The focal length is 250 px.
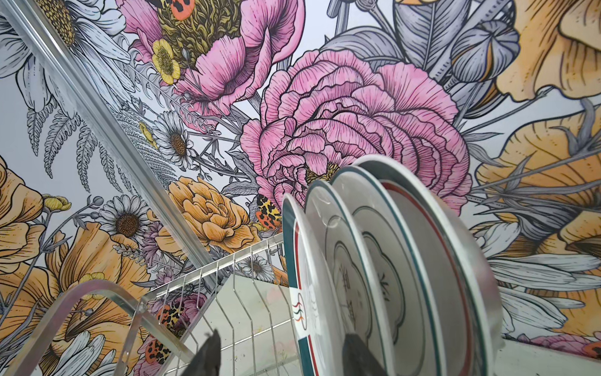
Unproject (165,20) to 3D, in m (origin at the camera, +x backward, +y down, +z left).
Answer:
(-0.373, -0.231, 0.202)

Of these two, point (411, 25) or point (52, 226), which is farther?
point (52, 226)

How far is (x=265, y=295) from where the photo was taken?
0.663m

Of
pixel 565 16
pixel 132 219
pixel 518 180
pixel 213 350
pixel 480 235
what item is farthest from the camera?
pixel 132 219

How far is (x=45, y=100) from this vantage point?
46.7 cm

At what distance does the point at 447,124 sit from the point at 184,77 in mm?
392

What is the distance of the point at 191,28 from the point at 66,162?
1.274ft

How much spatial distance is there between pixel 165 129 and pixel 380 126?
1.383 feet

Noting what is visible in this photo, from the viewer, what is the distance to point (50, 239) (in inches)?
17.90

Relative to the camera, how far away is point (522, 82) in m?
0.264

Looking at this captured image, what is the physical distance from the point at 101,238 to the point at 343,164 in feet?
1.825

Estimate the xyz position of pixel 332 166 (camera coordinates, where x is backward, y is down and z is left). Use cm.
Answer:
(-39.8, -2.9, -4.8)

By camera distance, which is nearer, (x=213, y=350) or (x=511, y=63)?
(x=213, y=350)

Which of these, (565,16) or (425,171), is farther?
(425,171)

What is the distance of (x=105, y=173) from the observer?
54.8 cm

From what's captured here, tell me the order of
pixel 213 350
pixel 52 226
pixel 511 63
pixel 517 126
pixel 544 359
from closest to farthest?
pixel 213 350
pixel 511 63
pixel 517 126
pixel 544 359
pixel 52 226

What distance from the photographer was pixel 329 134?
372mm

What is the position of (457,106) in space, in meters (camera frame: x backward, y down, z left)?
(-0.294, -0.082, -0.170)

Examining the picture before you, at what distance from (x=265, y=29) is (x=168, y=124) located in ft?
0.936

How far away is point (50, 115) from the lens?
47.1cm

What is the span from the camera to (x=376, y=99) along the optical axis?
0.322 meters

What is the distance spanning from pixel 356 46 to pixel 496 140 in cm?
18.3

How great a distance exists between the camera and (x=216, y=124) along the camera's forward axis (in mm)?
446
